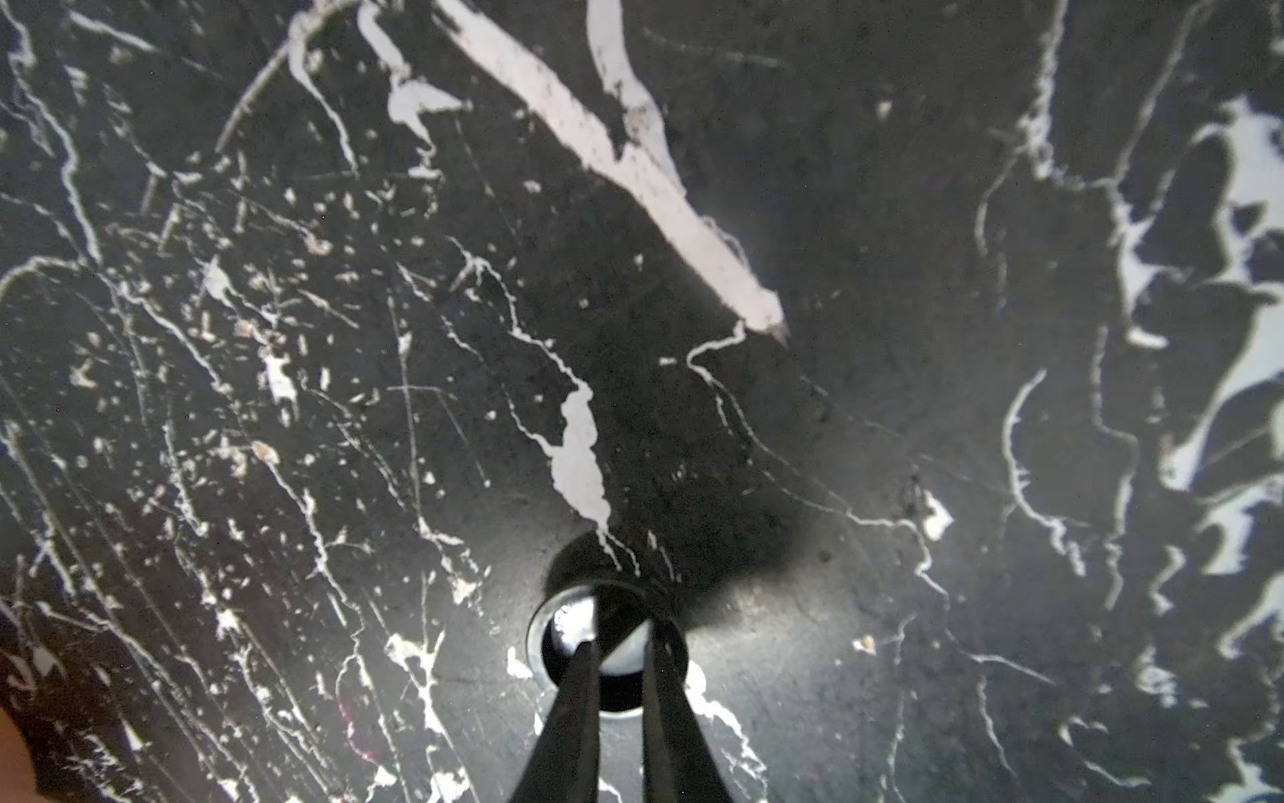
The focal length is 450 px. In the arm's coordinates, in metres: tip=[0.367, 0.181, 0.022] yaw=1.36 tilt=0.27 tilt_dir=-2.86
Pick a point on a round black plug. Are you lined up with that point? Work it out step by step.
Round black plug: at (556, 626)
Where the gripper would land: (630, 638)
Gap right in the picture ≈ -0.017 m
Gap up in the picture ≈ 0.000 m
Picture right, in the arm's axes = (cos(yaw), sin(yaw)) = (cos(1.36), sin(1.36)) = (0.209, 0.978)
Picture up, in the arm's axes = (-sin(yaw), cos(yaw)) = (-0.978, 0.209)
Move = gap right × picture right + gap up × picture up = -0.017 × (0.209, 0.978) + 0.000 × (-0.978, 0.209) = (-0.004, -0.017) m
New position = tip + move = (0.367, 0.181) + (-0.004, -0.017) = (0.363, 0.164) m
Length of the move = √((-0.004)² + (-0.017)²) = 0.017 m
Lined up (within 0.02 m)? 0.017 < 0.02, so yes
